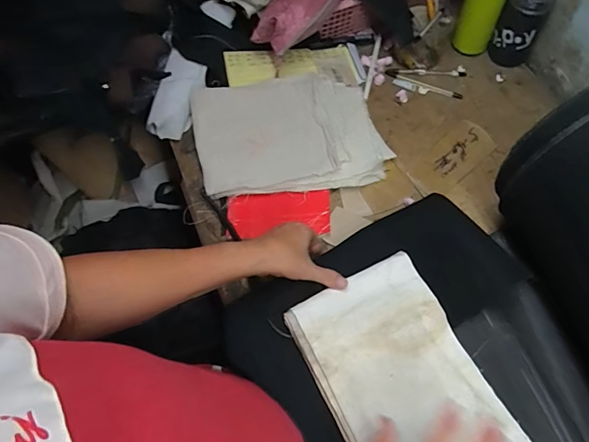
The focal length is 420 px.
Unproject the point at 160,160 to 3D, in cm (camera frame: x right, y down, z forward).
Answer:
(-30.7, -14.1, 101.0)

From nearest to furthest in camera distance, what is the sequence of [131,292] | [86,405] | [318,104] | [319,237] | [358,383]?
[86,405] < [131,292] < [358,383] < [319,237] < [318,104]

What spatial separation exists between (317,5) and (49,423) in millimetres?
625

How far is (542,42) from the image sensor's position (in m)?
0.680

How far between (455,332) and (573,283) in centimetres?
15.8

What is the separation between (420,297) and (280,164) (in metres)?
0.275

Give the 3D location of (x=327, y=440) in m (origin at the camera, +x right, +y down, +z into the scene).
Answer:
(0.051, 0.326, 0.623)

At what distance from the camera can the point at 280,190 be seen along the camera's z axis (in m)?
0.618

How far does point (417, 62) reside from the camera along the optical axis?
71.4cm

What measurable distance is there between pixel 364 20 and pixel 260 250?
1.595ft

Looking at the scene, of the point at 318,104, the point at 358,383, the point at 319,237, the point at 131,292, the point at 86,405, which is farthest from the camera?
the point at 318,104

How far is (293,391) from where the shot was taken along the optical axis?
25.26 inches

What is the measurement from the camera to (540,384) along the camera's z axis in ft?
1.475

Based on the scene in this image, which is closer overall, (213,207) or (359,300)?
(359,300)

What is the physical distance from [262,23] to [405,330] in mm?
481

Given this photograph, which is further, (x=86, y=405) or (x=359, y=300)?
(x=359, y=300)

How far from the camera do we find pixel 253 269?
45.6 centimetres

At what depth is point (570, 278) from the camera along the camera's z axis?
0.485 m

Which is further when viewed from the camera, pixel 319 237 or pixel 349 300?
pixel 319 237

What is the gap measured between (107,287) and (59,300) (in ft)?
0.267

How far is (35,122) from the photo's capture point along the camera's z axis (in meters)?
0.749

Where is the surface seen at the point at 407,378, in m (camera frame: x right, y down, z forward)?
(0.130, 0.178, 0.467)

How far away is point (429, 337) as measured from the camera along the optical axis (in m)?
0.482
